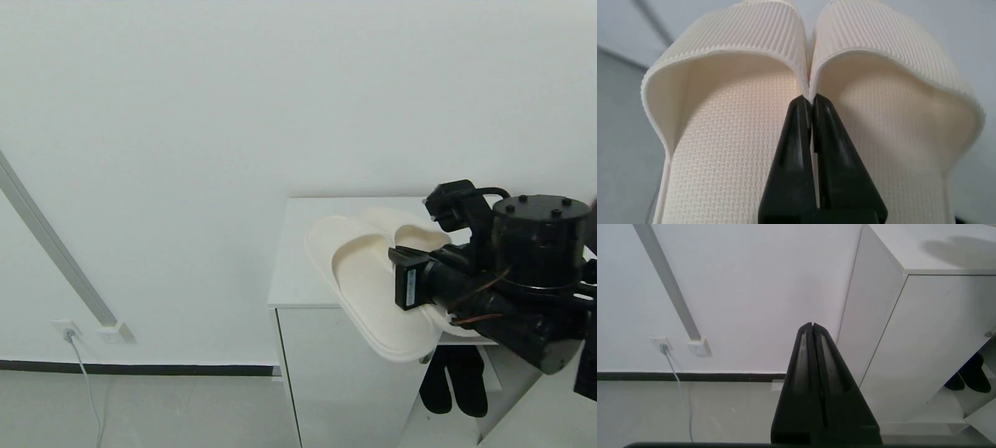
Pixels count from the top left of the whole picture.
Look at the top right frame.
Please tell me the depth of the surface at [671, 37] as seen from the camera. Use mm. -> Somewhere near 800 mm.
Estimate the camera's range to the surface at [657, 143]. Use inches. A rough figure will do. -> 52 in.
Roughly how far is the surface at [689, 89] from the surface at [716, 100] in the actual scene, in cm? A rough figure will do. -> It's about 3 cm.
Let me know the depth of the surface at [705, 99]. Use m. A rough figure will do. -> 0.20 m from the camera.
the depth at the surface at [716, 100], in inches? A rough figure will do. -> About 8 in from the camera.
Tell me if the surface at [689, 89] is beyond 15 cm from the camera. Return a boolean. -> true
